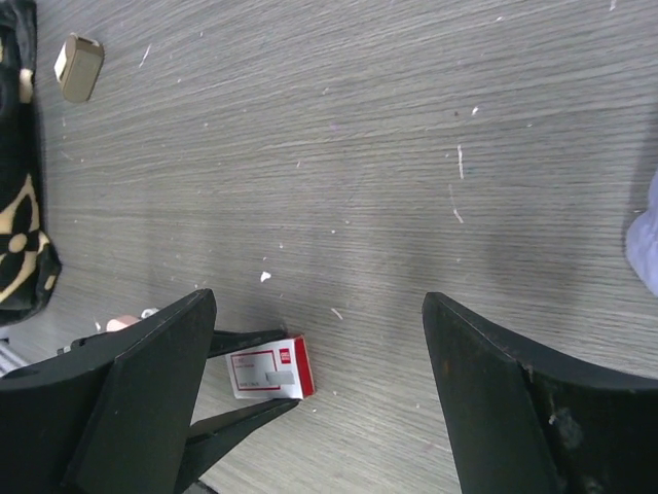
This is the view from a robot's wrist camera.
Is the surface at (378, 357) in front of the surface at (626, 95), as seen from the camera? No
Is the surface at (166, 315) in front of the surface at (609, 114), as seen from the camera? Yes
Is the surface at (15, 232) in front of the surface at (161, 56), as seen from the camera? No
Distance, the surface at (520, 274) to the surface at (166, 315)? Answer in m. The estimated distance from the surface at (166, 315) to the surface at (520, 274) is 0.154 metres.
